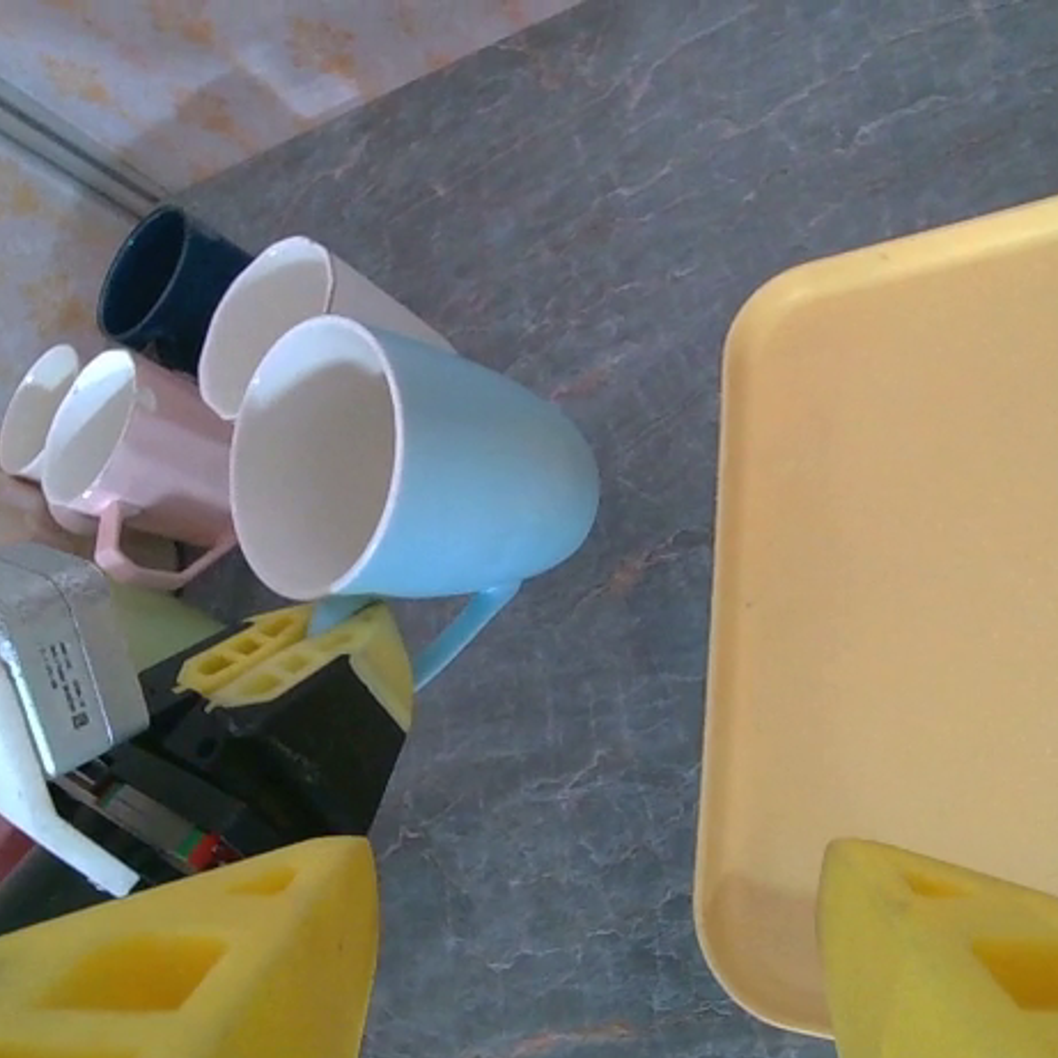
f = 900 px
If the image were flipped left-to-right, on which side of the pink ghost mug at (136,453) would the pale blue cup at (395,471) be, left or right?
left

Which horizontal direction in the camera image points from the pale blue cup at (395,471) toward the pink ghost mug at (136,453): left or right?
left

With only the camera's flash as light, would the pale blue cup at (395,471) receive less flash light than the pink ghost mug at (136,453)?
no

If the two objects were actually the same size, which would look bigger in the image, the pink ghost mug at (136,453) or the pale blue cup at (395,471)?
the pale blue cup

